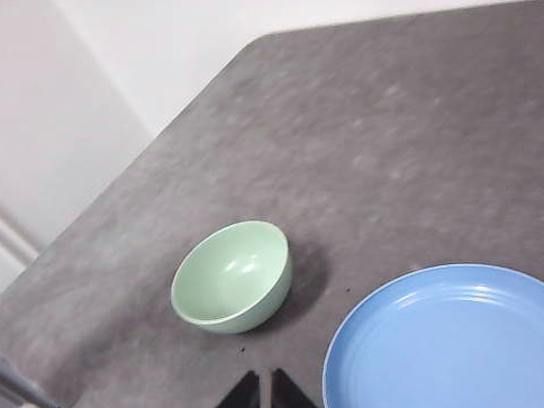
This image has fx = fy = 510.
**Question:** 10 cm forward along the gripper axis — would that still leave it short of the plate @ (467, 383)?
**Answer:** Yes

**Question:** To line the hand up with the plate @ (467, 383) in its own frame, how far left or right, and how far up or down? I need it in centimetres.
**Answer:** Shift 15.6 cm to the right and 15.3 cm down.

